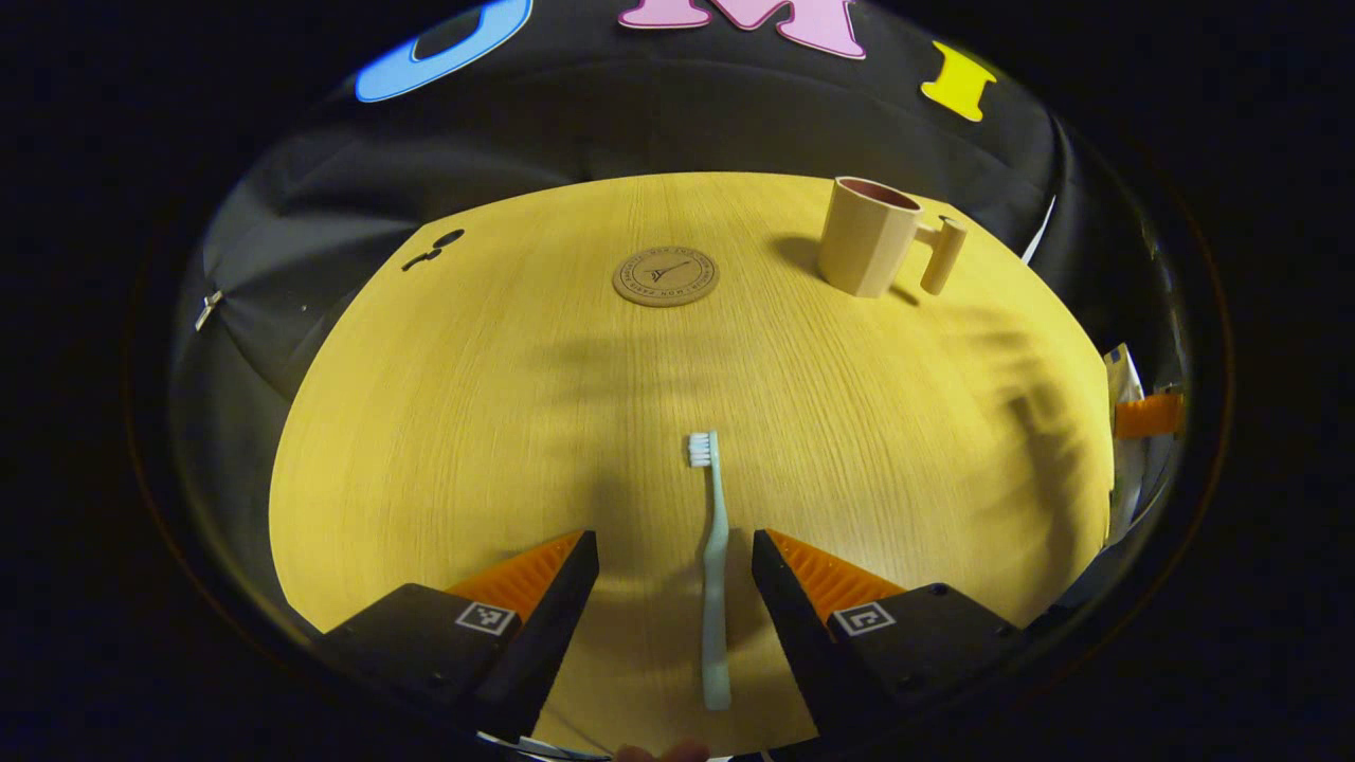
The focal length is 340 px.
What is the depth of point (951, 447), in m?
0.175
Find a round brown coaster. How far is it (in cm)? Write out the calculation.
Pixel: (664, 276)
Opposite edges: (616, 276), (715, 276)
Size in pixels = 715 - 616 = 99 px
Real size ≈ 8.6 cm
Distance from the camera = focal length × real size / size in pixels = 340 × 8.6 / 99 = 29.5 cm
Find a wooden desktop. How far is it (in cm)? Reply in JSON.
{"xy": [476, 401], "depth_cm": 20.7}
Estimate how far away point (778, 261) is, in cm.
29.3
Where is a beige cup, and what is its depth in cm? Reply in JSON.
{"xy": [868, 235], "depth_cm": 20.1}
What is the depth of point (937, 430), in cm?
18.3
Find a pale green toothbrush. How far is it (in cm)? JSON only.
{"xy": [712, 561], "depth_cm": 14.3}
